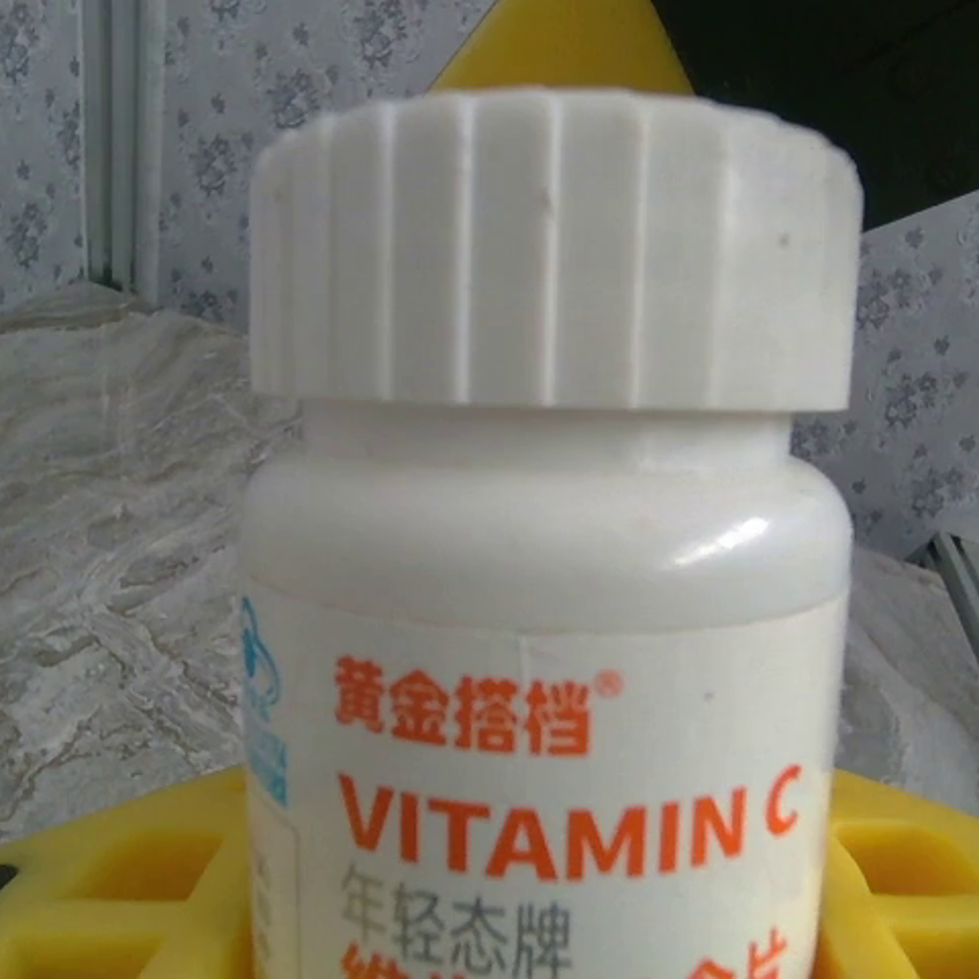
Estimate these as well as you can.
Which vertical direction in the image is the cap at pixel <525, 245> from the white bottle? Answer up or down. up
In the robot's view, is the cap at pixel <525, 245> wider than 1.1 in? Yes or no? No.
